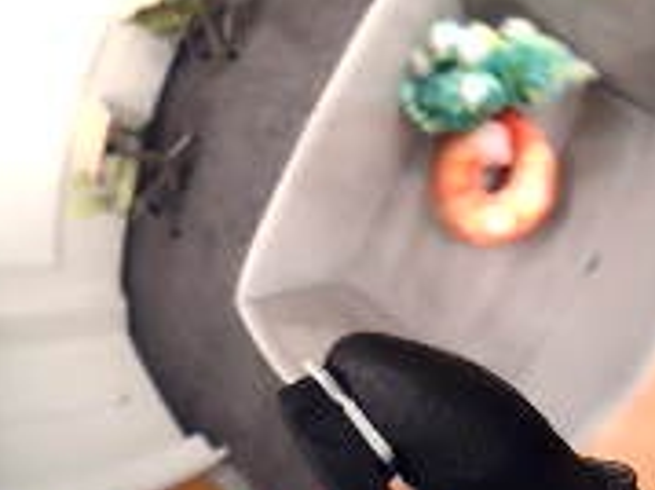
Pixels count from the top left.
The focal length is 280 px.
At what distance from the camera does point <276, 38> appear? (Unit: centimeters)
About 132.4 cm.
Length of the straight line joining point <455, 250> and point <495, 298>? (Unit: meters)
Somewhere around 0.063 m.
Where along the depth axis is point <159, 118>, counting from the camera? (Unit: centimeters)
That's 195.6 cm.
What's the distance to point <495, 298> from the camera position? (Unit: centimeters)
Somewhere near 25.3 cm.
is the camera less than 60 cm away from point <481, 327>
yes
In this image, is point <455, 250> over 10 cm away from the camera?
yes
